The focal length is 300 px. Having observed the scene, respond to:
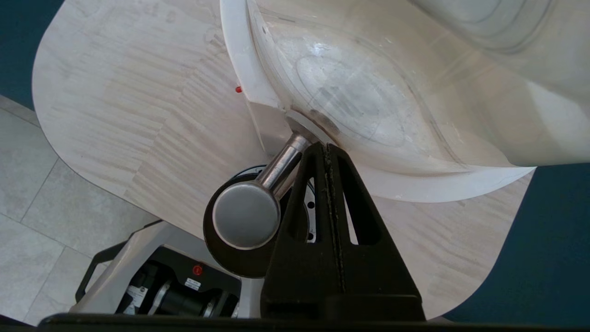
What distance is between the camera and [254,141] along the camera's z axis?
0.373 metres

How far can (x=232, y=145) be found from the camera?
371mm

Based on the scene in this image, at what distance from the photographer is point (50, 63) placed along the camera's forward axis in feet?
1.185

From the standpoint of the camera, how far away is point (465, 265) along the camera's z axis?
372 millimetres

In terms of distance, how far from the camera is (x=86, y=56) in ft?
1.197

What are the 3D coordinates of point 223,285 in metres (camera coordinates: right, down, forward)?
(-0.212, 0.359, 0.894)

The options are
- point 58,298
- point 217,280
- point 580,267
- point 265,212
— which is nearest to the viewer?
point 265,212

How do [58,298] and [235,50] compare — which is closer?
[235,50]

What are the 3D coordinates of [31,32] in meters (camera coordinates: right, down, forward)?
(-0.576, -0.297, 0.646)

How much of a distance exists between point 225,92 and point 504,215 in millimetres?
392

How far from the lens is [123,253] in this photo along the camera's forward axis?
88.7cm

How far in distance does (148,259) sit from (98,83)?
69.4cm

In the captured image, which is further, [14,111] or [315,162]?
[14,111]

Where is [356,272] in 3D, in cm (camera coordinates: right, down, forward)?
(1.6, 2.7, 7.4)

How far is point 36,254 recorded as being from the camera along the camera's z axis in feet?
3.792

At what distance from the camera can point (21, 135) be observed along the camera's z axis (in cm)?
116.3

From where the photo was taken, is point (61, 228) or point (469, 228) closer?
point (469, 228)

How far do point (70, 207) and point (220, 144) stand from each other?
1.148 meters

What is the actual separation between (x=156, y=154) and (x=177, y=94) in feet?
0.261

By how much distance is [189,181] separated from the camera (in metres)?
0.365

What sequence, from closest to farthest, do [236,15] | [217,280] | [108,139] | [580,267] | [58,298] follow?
[236,15] < [108,139] < [580,267] < [217,280] < [58,298]

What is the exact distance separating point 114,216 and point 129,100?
993 mm

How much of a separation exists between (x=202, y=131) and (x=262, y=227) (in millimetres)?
298
